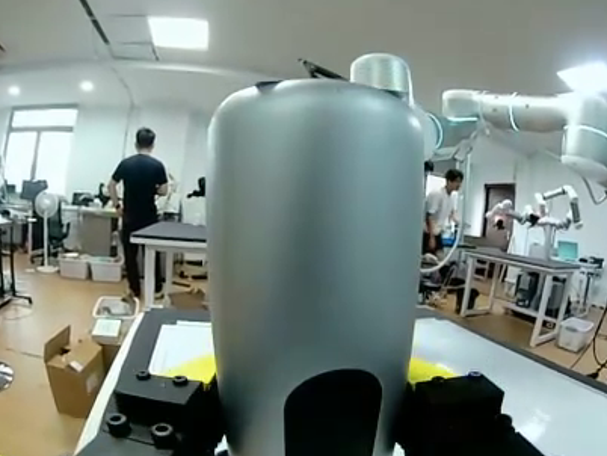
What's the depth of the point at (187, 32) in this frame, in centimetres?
Looks like 254.3 centimetres.
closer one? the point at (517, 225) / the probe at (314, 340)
The probe at (314, 340), I think.
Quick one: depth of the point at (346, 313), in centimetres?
About 6.8 centimetres from the camera.
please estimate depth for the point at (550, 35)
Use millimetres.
I'd say 1643 millimetres.
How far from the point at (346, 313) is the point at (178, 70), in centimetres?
Around 403.2 centimetres.
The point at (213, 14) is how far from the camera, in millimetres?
Its depth is about 2301 millimetres.
